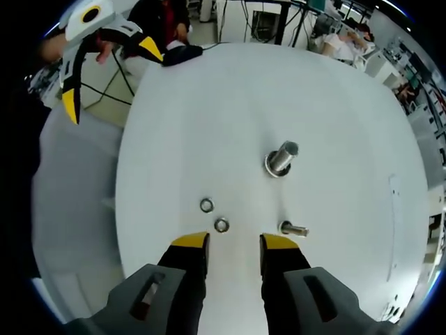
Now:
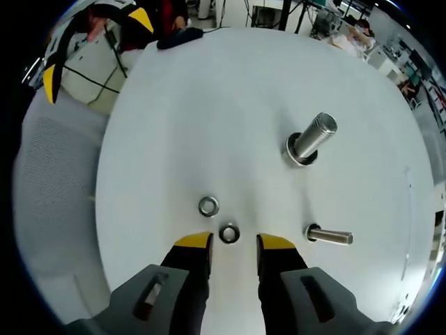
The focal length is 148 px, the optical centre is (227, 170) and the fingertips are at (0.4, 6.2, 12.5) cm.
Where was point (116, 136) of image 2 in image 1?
[131, 149]
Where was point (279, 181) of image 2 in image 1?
[259, 188]
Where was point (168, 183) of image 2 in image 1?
[176, 189]
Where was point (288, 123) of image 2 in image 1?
[271, 138]
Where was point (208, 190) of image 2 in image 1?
[206, 193]
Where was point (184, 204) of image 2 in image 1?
[187, 204]
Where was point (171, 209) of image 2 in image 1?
[179, 207]
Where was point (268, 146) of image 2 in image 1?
[252, 160]
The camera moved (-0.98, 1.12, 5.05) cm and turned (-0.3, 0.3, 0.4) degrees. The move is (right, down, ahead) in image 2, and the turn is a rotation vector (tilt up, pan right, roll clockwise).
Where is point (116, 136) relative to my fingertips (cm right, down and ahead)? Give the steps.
Match in image 1: (131, 149)
Lens distortion: too large to triangulate
Estimated depth ≈ 15.8 cm
Right of the camera ≈ -15.3 cm
Down from the camera ≈ -4.7 cm
From the fingertips = (right, down, depth) - fingertips = (-15.3, -4.7, 15.8) - (0.4, 6.2, 12.5) = (-15.7, -10.9, 3.3) cm
Would closing now pinch that exact spot? no
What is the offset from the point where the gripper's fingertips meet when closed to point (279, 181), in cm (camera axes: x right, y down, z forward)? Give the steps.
Match in image 1: (259, 188)
Lens distortion: small
Without the rotation = (259, 188) rotated by (0.3, -0.3, -0.4) degrees = (258, 187)
Shift in x = 258 - 279 = -21 px
Pixels from centre = 258 - 227 = 31 px
Depth = (focal length × move right - pixels from centre × move ahead) / shift = (148 × (-0.98) - 31 × 5.05) / (-21) = (-145.04 - 156.55) / (-21) = -301.59 / (-21) = 14.4 cm
Right of the camera = (x - centre x) × depth / focal length = (279 - 227) × 14.4 / 148 = 5.1 cm
Down from the camera = (y - centre y) × depth / focal length = (181 - 170) × 14.4 / 148 = 1.1 cm
From the fingertips = (right, down, depth) - fingertips = (5.1, 1.1, 14.4) - (0.4, 6.2, 12.5) = (4.7, -5.1, 1.9) cm
Would closing now pinch that exact spot? no
